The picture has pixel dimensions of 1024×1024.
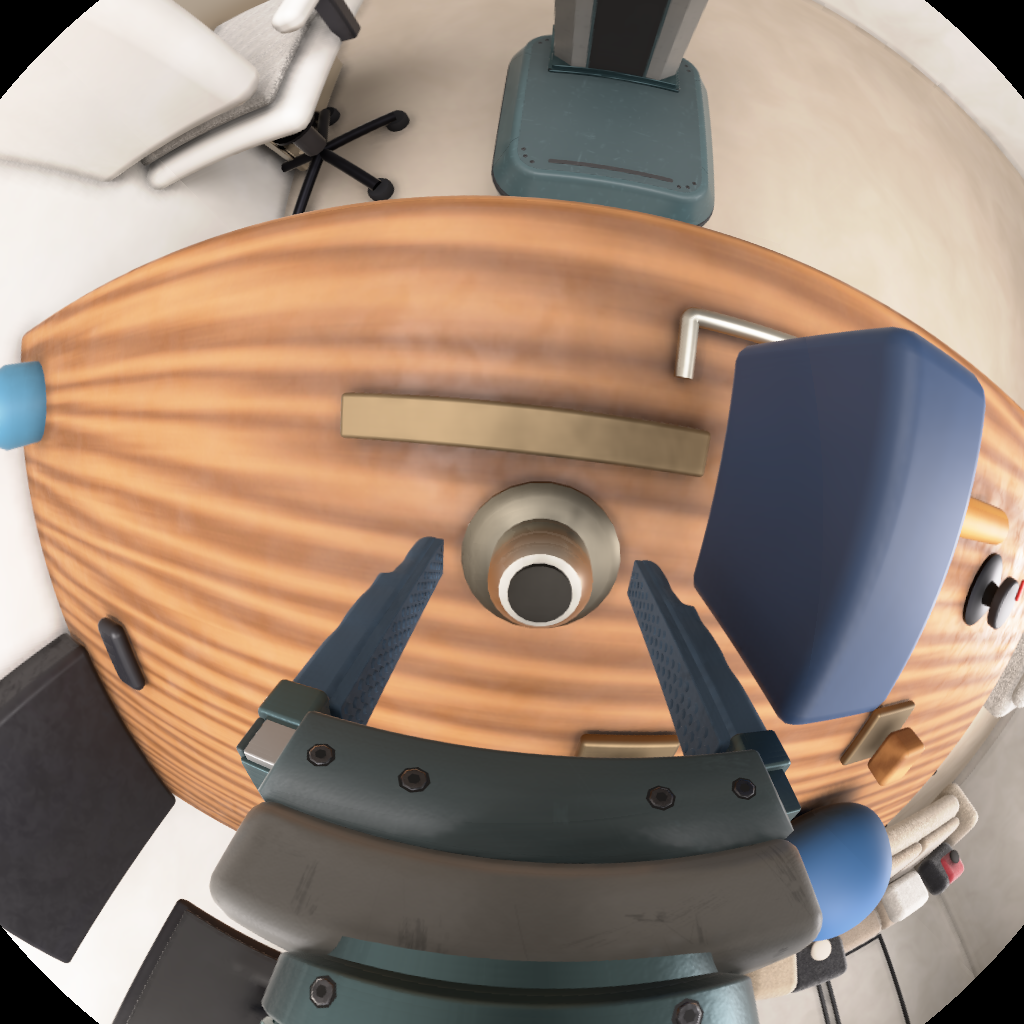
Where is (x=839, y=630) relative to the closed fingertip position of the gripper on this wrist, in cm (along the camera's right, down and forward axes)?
(6.8, 0.5, -9.6)

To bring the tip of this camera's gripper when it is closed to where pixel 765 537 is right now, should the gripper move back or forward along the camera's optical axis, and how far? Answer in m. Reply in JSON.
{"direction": "back", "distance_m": 0.059}

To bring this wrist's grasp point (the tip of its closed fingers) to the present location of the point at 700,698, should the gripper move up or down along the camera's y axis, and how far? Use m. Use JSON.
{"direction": "down", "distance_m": 0.022}

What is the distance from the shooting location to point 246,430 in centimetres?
23.9

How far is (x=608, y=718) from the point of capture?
28.9cm

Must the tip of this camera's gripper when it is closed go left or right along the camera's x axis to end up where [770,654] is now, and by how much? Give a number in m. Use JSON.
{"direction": "right", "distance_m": 0.065}

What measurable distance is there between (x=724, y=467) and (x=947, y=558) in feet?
0.307

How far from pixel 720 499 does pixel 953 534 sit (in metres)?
0.093

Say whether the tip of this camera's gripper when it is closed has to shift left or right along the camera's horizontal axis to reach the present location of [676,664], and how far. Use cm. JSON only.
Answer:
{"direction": "right", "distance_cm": 3.5}

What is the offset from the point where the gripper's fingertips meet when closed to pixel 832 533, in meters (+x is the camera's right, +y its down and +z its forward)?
(0.068, -0.018, -0.091)

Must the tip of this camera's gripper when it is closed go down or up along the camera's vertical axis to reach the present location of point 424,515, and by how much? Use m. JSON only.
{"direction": "up", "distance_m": 0.021}

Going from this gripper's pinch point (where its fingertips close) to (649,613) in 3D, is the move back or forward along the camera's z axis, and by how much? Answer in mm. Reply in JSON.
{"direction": "back", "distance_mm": 34}

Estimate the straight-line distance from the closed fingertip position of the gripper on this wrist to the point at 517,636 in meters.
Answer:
0.122

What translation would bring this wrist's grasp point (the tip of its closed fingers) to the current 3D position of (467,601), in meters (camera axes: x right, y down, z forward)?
(-0.041, 0.037, 0.098)

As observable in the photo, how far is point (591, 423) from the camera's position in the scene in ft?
0.688

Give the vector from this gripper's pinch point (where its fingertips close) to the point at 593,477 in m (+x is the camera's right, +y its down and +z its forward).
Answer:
(0.038, -0.044, 0.066)

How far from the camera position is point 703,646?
101 millimetres

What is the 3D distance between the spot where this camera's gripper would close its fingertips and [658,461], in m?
0.100

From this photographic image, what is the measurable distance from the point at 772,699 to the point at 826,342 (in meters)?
0.101

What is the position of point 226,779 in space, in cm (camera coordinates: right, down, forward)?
(-45.2, 42.4, 41.0)
